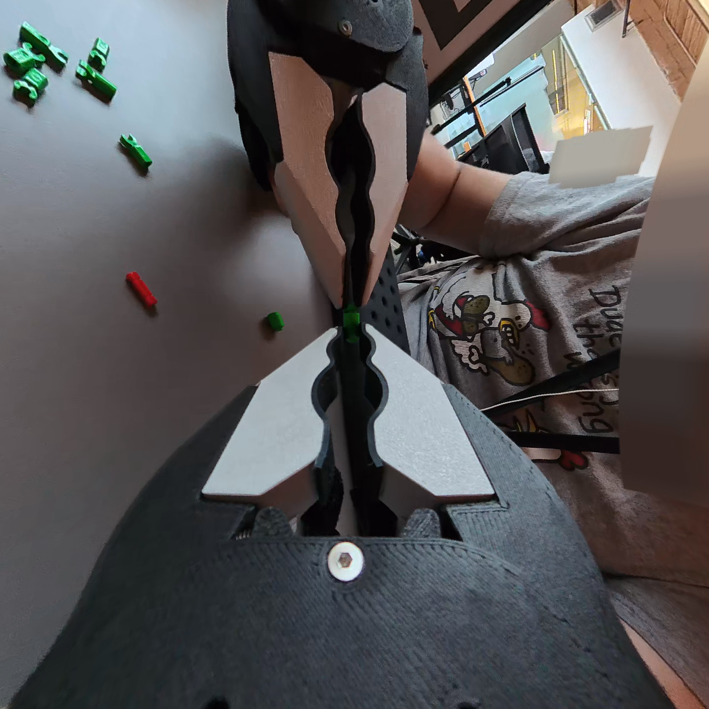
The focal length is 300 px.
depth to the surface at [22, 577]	0.09 m
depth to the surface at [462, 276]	0.36 m
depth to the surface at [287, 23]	0.12 m
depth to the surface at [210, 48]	0.21 m
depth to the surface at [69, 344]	0.11 m
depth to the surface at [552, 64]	4.81 m
